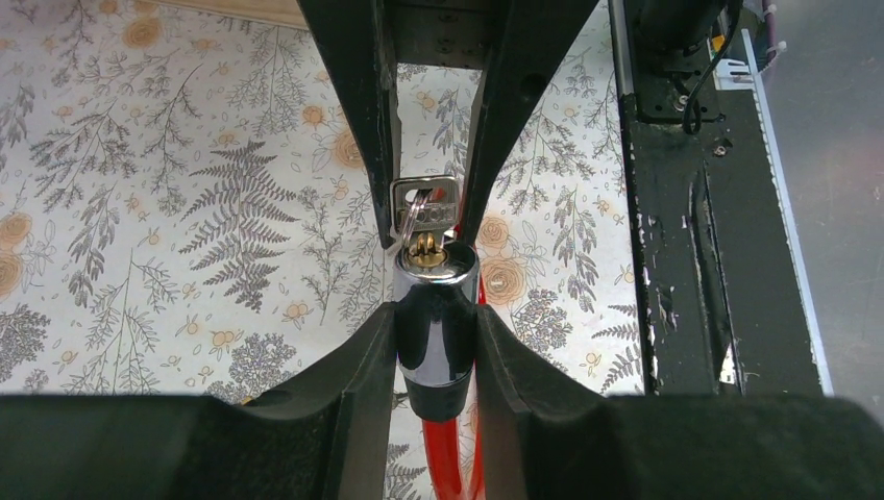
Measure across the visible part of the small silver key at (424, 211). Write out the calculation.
Actual size ≈ 1.9 cm
Edges: (392, 211), (459, 211)
Size in pixels = 459 - 392 = 67 px
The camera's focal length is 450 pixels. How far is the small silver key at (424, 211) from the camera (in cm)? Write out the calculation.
Depth = focal length · actual size / size in pixels = 450 · 1.9 / 67 = 12.8 cm
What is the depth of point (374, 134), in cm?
14.6
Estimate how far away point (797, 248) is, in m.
0.359
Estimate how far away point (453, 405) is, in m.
0.145
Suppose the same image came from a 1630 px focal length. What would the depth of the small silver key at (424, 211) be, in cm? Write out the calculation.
Depth = focal length · actual size / size in pixels = 1630 · 1.9 / 67 = 46.2 cm
